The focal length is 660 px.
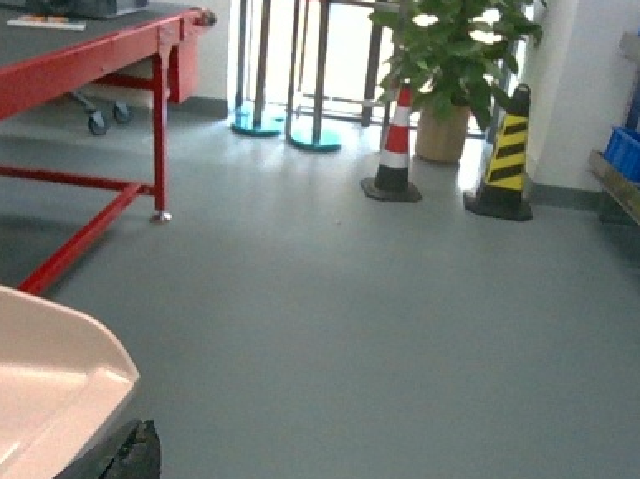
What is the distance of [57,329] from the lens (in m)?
0.33

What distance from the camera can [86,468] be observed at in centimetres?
8.5

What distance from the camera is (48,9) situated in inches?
88.20

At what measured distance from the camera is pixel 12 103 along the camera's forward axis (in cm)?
157.9

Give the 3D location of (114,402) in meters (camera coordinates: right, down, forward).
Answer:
(-0.094, 0.075, 0.311)

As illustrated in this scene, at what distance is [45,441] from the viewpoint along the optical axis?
287mm

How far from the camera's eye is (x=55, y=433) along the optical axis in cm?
29.1

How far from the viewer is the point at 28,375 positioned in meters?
0.33

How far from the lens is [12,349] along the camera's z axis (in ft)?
1.08

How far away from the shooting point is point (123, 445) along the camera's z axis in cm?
9.2
